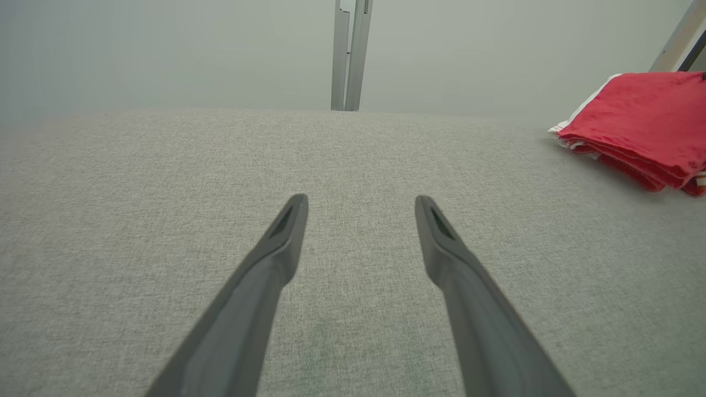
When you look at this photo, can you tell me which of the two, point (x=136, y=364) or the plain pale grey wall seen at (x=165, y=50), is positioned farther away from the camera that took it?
plain pale grey wall seen at (x=165, y=50)
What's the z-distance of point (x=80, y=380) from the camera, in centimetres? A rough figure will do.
12
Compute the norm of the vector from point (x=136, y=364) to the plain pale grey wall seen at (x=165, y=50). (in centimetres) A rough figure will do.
66
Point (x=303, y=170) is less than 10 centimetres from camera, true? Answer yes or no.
no
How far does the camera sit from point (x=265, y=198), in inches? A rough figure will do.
9
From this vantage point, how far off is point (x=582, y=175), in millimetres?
307
